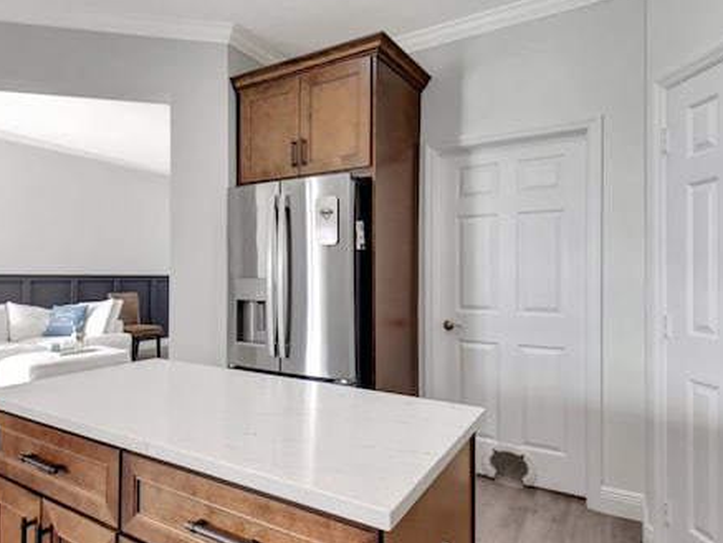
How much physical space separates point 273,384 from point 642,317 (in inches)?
78.7

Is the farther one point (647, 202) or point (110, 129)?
point (110, 129)

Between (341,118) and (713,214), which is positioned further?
(341,118)

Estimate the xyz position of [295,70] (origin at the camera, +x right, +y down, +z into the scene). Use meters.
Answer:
(-0.37, -1.10, 2.79)

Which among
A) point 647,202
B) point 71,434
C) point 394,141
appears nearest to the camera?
point 71,434

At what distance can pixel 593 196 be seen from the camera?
9.12 ft

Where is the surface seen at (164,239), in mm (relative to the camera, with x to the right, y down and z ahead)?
(-3200, -525, 7973)

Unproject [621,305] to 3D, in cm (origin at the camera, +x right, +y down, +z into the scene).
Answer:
(126, 17, 273)

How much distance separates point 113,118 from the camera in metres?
5.18

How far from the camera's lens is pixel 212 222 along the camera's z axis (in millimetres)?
2957

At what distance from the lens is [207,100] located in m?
2.98

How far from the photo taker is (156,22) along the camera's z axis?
2.86m

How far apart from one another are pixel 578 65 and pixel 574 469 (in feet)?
6.95

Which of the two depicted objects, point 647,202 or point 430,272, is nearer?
point 647,202

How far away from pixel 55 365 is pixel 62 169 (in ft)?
12.1

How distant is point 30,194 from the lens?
6.19m

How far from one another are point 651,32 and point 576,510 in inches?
89.6

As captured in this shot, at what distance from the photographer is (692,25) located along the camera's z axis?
2140 mm

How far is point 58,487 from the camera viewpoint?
107 cm

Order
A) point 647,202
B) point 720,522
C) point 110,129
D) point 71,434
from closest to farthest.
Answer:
point 71,434
point 720,522
point 647,202
point 110,129

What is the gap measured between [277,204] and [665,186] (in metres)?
1.74

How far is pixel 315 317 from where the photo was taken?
261 centimetres

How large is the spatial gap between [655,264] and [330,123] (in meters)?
1.61
